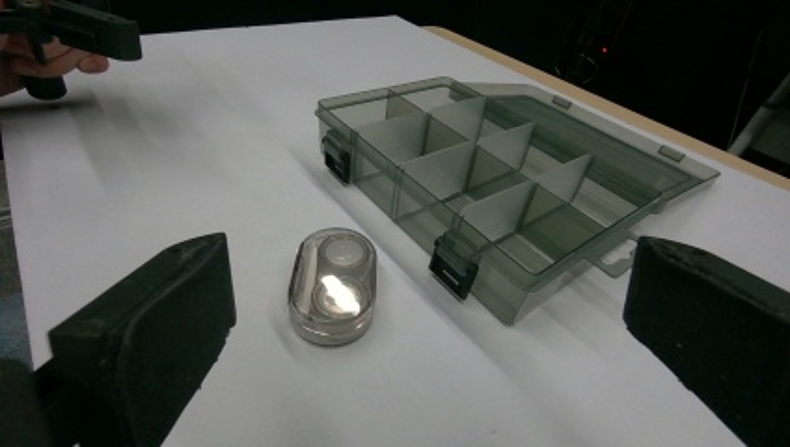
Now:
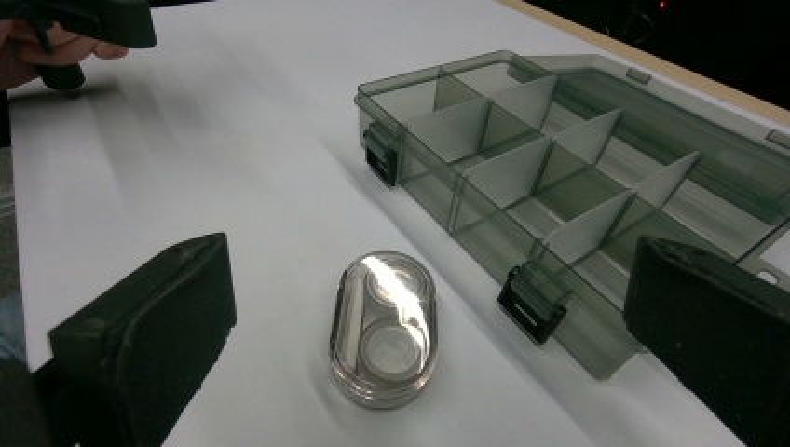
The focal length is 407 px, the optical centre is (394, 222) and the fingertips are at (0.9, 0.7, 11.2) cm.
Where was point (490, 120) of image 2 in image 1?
[430, 130]
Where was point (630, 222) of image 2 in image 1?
[544, 211]
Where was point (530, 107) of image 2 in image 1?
[464, 121]
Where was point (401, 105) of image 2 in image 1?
[356, 118]
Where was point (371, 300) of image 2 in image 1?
[324, 264]
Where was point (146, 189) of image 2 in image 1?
[126, 186]
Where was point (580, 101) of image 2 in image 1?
[505, 118]
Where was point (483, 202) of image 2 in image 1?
[419, 190]
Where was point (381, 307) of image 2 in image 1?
[331, 269]
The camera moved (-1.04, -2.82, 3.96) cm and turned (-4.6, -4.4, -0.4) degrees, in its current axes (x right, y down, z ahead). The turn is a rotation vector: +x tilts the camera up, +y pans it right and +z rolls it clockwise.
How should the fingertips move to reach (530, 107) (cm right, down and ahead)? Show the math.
Match in image 1: (464, 121)
Lens distortion: small
With the camera's turn undone = (464, 121) rotated by (4.6, 4.4, 0.4) degrees = (500, 84)
Disparity in x = 500 - 530 = -30 px
Pixels from centre = 500 - 394 = 106 px
Depth = (focal length * move right - pixels from centre * move ahead) / disparity = (407 * (-1.04) - 106 * 3.96) / (-30) = (-423.28 - 419.76) / (-30) = -843.04 / (-30) = 28.1 cm
Right of the camera = (x - centre x) * depth / focal length = (530 - 394) * 28.1 / 407 = 9.4 cm
Down from the camera = (y - centre y) * depth / focal length = (107 - 222) * 28.1 / 407 = -7.9 cm
From the fingertips = (right, down, depth) - fingertips = (9.4, -7.9, 28.1) - (0.9, 0.7, 11.2) = (8.5, -8.6, 16.9) cm
Between the fingers? no
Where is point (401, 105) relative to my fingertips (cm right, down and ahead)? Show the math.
Match in image 1: (356, 118)
Lens distortion: small
With the camera's turn undone = (356, 118) rotated by (4.6, 4.4, 0.4) degrees = (388, 83)
Disparity in y = 83 - 105 = -22 px
Pixels from centre = 83 - 222 = -139 px
Depth = (focal length * move down - pixels from centre * move ahead) / disparity = (407 * (-2.82) - (-139) * 3.96) / (-22) = (-1147.74 - (-550.44)) / (-22) = -597.3 / (-22) = 27.1 cm
Right of the camera = (x - centre x) * depth / focal length = (401 - 394) * 27.1 / 407 = 0.5 cm
Down from the camera = (y - centre y) * depth / focal length = (105 - 222) * 27.1 / 407 = -7.8 cm
From the fingertips = (right, down, depth) - fingertips = (0.5, -7.8, 27.1) - (0.9, 0.7, 11.2) = (-0.4, -8.5, 15.9) cm
Between the fingers? no
